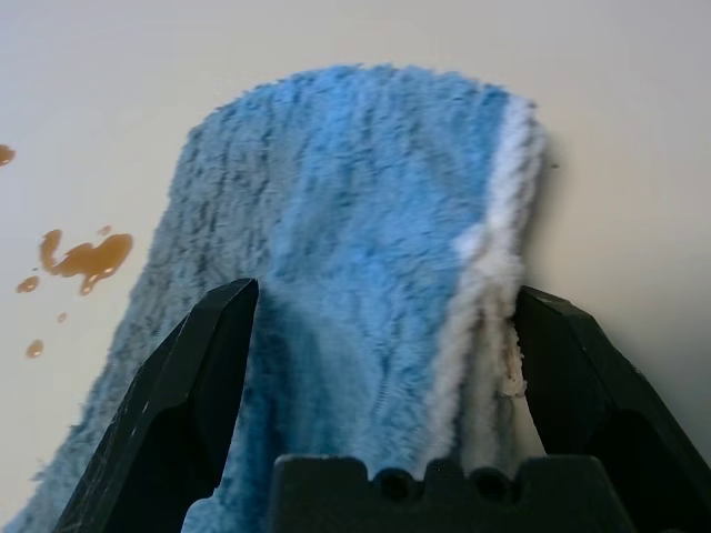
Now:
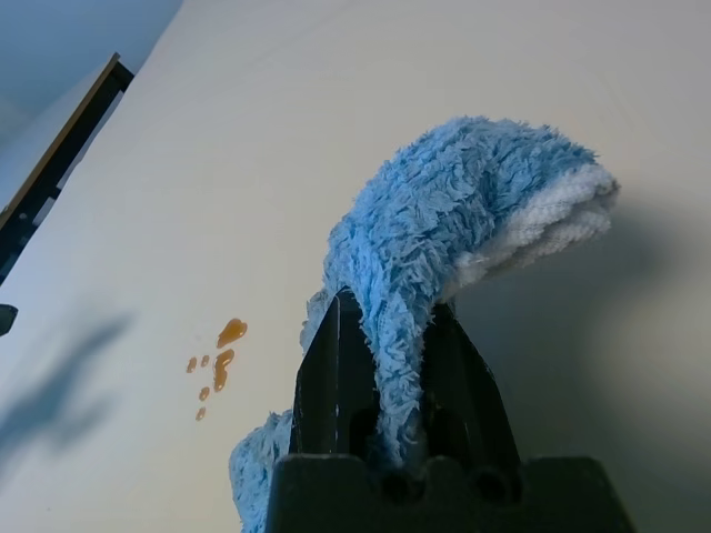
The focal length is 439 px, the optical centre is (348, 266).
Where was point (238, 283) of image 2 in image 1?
[20, 105]
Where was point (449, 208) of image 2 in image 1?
moved
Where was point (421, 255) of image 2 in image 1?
moved
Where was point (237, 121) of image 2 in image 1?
out of view
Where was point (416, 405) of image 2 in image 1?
moved
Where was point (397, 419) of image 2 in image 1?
moved
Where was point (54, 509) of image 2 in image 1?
out of view
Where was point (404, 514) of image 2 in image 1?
on the gripper
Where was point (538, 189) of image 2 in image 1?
moved
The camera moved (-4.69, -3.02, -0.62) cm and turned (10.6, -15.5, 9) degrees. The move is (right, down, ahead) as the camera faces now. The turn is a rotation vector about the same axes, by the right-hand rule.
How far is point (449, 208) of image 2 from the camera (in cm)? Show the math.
Same point in image 1: it moved, so can't triangulate
Estimated depth ≈ 10.2 cm
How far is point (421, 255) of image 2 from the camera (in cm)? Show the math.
Same point in image 1: it moved, so can't triangulate
Estimated depth ≈ 9.8 cm
